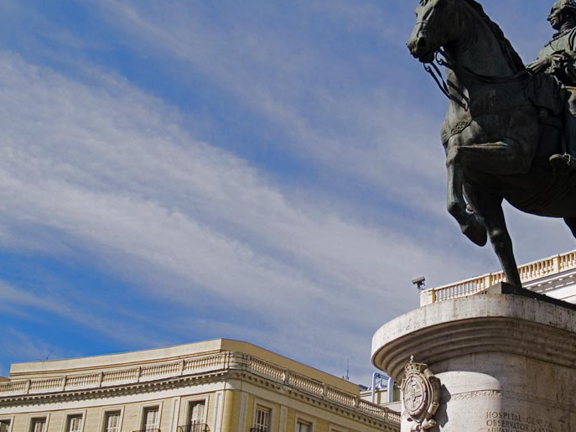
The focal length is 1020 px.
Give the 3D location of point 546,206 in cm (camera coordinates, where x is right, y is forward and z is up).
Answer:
(282, 1096, 10)

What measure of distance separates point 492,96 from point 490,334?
8.49 feet

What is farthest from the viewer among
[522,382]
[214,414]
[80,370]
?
[80,370]

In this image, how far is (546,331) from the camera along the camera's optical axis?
924 cm

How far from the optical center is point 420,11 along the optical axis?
10.5 m

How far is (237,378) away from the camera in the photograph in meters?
53.3

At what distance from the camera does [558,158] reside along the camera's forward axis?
1019cm

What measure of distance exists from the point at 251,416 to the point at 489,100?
147ft

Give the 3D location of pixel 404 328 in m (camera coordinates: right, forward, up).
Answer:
(1.11, 9.64, -1.07)

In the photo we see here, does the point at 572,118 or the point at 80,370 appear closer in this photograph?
the point at 572,118

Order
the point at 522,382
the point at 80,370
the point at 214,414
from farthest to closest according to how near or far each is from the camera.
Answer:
1. the point at 80,370
2. the point at 214,414
3. the point at 522,382

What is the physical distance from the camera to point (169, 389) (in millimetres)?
55474

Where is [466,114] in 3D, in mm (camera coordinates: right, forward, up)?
(1833, 10364, 1042)

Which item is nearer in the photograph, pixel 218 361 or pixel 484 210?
pixel 484 210

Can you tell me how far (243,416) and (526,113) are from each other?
1748 inches

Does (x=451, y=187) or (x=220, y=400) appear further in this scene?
(x=220, y=400)

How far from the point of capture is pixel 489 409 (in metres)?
8.92

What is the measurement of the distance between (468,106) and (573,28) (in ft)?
8.40

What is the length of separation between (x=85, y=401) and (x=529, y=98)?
168 ft

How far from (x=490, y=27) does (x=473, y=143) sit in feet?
4.91

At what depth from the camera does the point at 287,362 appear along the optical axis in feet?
203

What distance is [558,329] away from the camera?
30.4 ft

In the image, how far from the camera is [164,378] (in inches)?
2190
